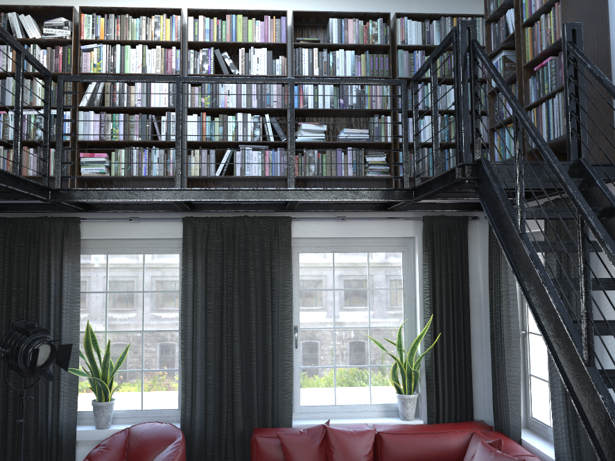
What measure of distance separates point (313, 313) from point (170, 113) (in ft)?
7.04

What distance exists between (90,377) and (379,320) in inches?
98.9

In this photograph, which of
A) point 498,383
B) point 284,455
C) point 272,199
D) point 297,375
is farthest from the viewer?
point 297,375

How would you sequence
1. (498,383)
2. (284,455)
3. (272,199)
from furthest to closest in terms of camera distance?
(498,383) > (284,455) > (272,199)

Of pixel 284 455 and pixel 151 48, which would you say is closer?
pixel 284 455

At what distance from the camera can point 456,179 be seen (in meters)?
3.51

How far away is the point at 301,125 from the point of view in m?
5.22

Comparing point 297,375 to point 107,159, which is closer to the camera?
point 107,159

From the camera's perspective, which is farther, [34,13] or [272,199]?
[34,13]

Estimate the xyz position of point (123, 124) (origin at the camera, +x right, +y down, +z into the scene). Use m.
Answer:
(-1.54, -0.89, 5.10)

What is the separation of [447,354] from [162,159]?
296cm

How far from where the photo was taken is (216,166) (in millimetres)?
5389

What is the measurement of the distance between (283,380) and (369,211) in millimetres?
1631

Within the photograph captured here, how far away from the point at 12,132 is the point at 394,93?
3238 mm

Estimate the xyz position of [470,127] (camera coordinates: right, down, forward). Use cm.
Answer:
(142, -90, 534)

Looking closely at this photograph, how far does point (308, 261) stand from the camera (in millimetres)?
5563

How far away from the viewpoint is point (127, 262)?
5433mm

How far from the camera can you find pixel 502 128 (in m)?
4.64

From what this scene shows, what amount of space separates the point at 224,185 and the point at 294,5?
1764mm

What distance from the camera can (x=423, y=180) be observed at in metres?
5.46

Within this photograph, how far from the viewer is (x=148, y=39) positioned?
515cm

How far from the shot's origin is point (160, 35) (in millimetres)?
5165

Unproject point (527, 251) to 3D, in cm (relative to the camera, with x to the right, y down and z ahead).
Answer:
(100, 9, 280)
